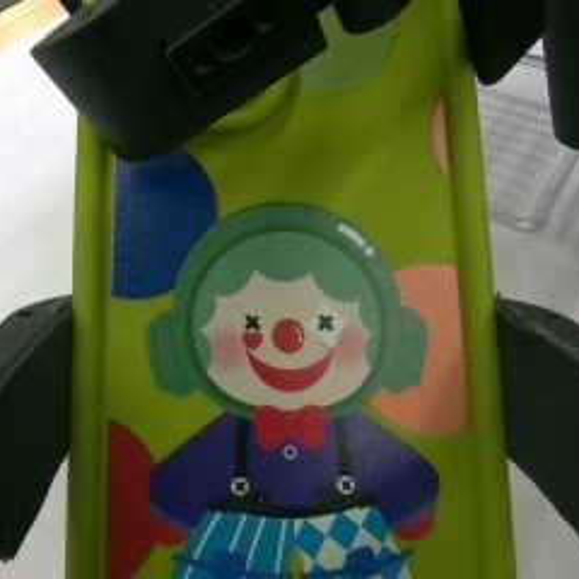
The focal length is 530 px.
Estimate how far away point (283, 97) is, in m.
0.090
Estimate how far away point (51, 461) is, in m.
0.079
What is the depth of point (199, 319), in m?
0.086
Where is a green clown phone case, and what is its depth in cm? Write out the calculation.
Position in the image: (288, 428)
Edges: (75, 289), (493, 289)
Apparent size = 493 - 75 = 418 px
Real size ≈ 6.9 cm
Distance = focal length × real size / apparent size = 530 × 6.9 / 418 = 8.7 cm
